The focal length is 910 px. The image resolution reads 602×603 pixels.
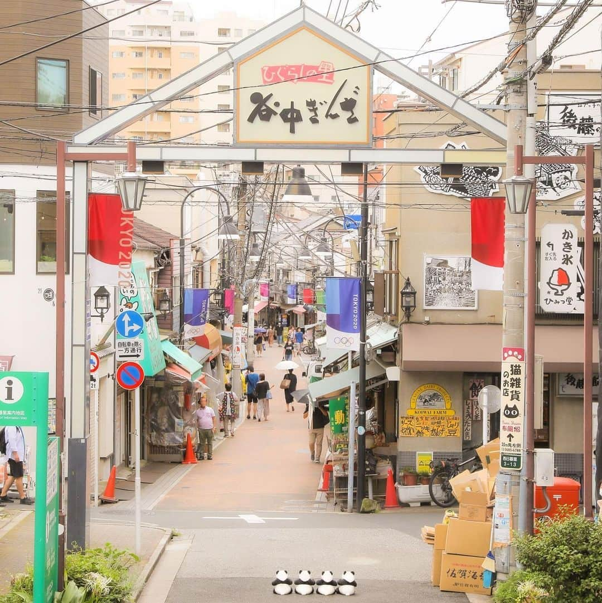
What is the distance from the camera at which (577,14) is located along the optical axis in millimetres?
8789

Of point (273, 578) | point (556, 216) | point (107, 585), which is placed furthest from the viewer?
point (556, 216)

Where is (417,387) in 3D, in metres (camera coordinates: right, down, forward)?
(2.52, 1.87, 19.69)

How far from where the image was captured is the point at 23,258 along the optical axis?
20.3 metres

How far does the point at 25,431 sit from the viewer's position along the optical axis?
19.9 m

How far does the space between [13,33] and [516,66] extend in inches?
450

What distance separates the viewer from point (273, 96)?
41.9 ft

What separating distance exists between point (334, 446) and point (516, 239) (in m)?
10.7

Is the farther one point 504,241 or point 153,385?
point 153,385

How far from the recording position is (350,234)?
114 ft

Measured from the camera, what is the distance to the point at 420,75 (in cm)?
1278

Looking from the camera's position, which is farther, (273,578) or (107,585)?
(273,578)

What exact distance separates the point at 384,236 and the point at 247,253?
21.8 feet

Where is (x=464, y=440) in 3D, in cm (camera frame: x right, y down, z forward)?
(358, 306, 1995)

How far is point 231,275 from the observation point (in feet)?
136

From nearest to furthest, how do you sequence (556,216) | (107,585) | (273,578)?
(107,585)
(273,578)
(556,216)

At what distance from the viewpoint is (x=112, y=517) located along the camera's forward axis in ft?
56.5

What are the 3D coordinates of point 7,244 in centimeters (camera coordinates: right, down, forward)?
(-657, -127, 2033)

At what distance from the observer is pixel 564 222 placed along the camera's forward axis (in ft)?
63.6

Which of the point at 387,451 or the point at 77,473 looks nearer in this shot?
the point at 77,473

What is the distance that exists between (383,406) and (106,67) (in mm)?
11919

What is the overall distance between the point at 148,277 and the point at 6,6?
9.35 metres

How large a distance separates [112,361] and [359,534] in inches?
362
